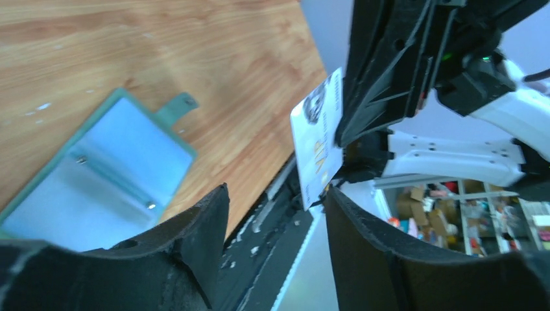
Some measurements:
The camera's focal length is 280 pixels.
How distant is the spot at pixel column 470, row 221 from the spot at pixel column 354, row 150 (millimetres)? roughly 5051 mm
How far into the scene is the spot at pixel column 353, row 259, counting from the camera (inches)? roughly 3.7 in
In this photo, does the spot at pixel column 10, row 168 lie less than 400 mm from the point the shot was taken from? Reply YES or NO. YES
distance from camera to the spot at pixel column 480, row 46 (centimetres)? roughly 26.4 cm
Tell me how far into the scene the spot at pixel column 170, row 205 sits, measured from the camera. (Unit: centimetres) roughly 29.2 cm
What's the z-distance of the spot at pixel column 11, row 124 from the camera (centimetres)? roughly 19.9 cm
